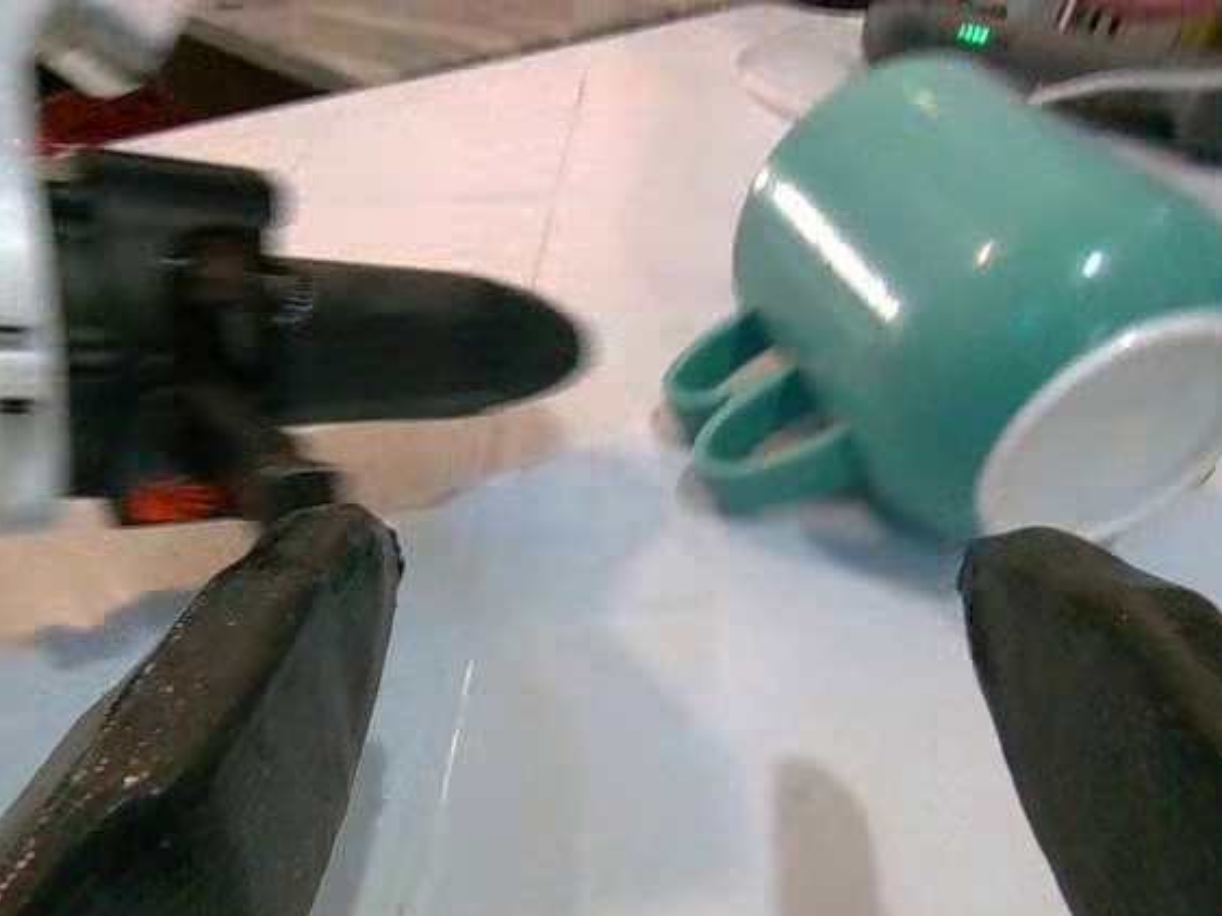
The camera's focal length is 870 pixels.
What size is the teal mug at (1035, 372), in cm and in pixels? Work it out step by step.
Real span ≈ 11.1 cm
Edges: (736, 237), (1219, 455)
Apparent span = √((1219 − 736)² + (455 − 237)²) = 530 px
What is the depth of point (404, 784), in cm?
14.7
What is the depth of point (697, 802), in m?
0.146
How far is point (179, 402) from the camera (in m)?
0.130
